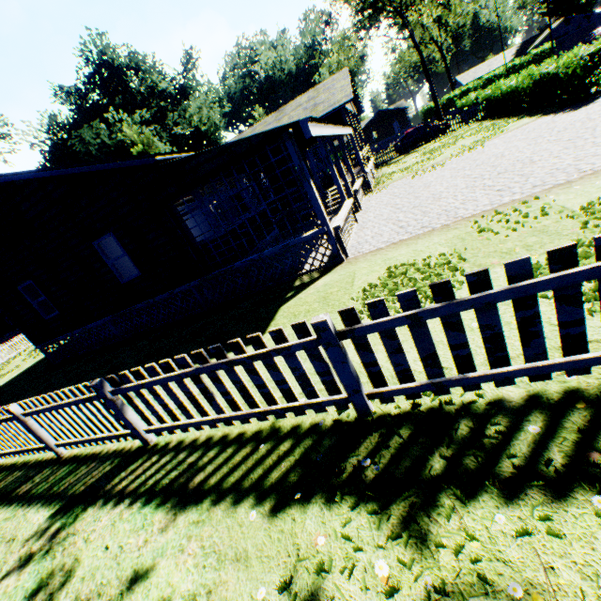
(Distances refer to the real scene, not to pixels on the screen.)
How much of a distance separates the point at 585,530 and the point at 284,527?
2130mm

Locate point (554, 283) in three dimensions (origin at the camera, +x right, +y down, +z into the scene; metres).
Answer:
(1.89, -0.13, 2.23)

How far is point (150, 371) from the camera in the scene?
3936 mm

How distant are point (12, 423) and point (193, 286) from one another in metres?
5.46

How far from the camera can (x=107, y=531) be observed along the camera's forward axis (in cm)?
351

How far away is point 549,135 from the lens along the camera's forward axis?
10.3 meters

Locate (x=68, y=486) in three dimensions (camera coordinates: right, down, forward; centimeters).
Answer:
(-363, 291, 469)

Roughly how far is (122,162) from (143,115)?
4660cm

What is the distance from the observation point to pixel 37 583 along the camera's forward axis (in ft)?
10.9

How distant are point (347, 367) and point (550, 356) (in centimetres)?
198

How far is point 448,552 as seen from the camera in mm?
2006

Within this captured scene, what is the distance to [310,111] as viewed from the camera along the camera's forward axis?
643 inches

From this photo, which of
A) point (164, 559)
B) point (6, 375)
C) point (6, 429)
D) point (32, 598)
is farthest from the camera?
point (6, 375)

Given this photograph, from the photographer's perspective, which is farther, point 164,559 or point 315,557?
point 164,559

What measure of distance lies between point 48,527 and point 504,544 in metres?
5.38

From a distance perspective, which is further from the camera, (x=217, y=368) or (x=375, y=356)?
(x=217, y=368)

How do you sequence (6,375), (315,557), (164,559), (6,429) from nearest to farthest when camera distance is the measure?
(315,557) → (164,559) → (6,429) → (6,375)

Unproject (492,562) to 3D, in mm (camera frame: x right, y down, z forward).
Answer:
(1196, 1634, 1871)

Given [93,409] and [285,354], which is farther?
[93,409]

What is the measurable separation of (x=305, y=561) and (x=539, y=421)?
219 centimetres

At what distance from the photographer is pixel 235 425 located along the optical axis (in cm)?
417

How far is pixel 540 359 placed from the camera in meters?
2.59

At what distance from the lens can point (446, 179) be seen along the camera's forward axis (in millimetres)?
11352
